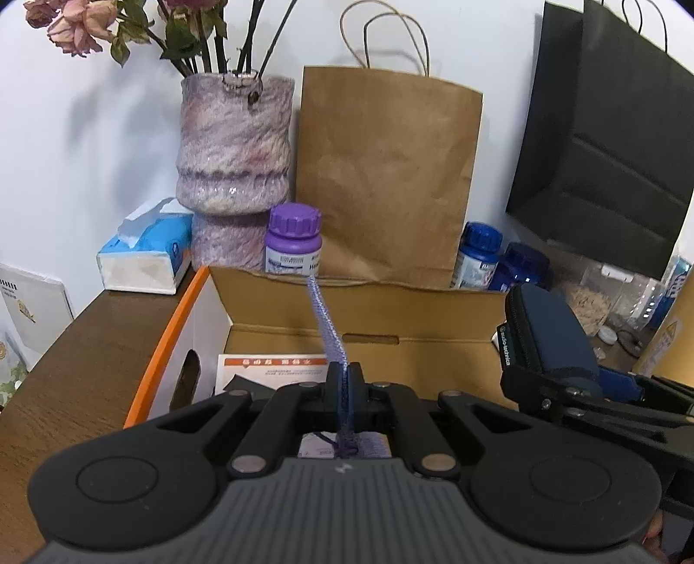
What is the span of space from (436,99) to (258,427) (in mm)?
331

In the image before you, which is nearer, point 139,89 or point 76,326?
point 76,326

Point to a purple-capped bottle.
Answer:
(293, 239)

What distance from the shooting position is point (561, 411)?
10.3cm

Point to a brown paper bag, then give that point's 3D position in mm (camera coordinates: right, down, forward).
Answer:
[385, 173], at (43, -122, 325)

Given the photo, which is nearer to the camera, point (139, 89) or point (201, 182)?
point (201, 182)

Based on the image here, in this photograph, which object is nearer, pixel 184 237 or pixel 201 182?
pixel 201 182

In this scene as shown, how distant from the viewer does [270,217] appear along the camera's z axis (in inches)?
13.77

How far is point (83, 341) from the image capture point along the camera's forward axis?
0.803ft

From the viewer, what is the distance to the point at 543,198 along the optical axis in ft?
1.024

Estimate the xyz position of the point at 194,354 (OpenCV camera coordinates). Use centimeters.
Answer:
(-11.0, 4.8, 21.7)

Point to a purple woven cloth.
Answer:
(328, 322)

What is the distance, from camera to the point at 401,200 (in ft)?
1.100

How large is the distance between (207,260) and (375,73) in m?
0.276

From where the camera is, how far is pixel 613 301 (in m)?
0.355

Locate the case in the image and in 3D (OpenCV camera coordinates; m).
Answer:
(547, 342), at (0.105, 0.027, 0.143)

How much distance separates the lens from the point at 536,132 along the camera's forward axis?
1.035 feet

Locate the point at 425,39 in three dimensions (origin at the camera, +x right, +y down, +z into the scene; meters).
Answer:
(0.094, -0.294, 0.289)

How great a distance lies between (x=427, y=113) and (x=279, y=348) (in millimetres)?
276

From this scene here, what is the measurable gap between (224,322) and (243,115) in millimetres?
193

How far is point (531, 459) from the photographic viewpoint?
5.4 centimetres

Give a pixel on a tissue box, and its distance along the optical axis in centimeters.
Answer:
(143,256), 30.2 centimeters
